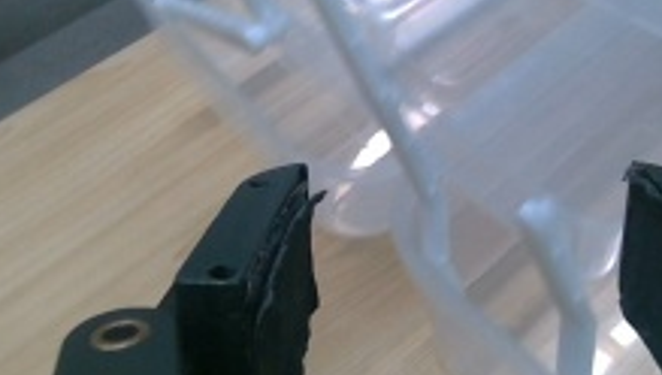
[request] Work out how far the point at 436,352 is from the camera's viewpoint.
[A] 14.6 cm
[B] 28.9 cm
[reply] [B]
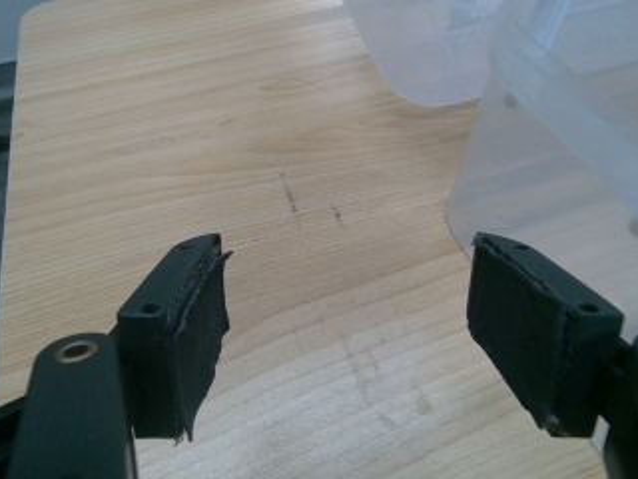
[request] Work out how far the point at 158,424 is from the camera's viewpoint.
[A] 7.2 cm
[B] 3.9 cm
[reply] [A]
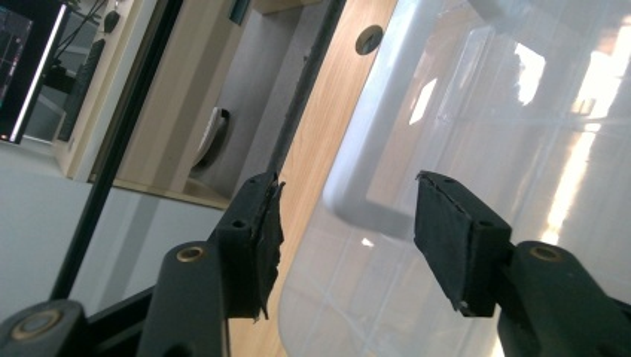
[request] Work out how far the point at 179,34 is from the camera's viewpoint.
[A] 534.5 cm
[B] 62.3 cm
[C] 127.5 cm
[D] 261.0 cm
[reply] [C]
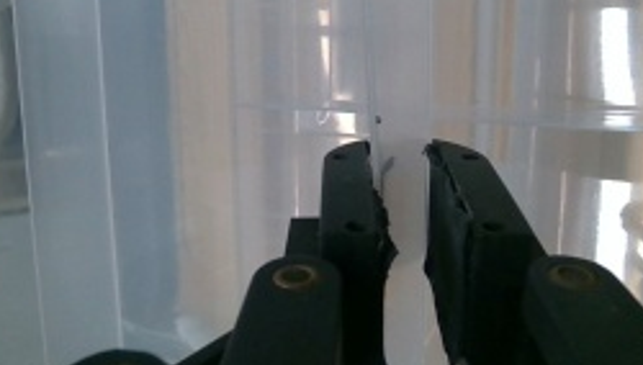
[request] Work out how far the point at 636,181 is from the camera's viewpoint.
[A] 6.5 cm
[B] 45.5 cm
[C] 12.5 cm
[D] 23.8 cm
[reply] [D]
